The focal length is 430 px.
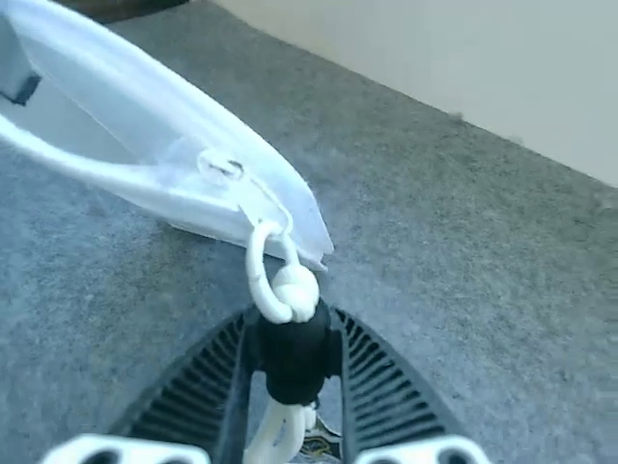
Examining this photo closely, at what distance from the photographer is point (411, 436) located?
7.9cm

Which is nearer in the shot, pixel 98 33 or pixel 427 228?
pixel 98 33

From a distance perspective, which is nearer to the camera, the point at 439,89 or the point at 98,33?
the point at 98,33

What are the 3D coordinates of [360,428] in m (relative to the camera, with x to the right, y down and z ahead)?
(0.007, 0.037, 0.082)

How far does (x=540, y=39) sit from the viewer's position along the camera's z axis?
0.38 m

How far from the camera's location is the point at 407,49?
476 millimetres

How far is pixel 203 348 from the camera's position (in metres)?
0.10

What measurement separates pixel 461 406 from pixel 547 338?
0.08m

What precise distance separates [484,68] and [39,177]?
16.24 inches

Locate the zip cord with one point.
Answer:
[281, 291]

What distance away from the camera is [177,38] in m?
0.56

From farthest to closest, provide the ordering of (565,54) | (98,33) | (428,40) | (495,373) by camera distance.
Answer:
(428,40)
(565,54)
(495,373)
(98,33)

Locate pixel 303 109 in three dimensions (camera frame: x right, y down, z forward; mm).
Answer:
(-18, -129, 459)

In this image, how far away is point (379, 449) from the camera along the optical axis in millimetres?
76

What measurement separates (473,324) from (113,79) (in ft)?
0.81

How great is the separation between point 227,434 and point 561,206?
1.235 feet

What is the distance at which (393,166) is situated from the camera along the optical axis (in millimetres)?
400

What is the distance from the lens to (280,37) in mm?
601
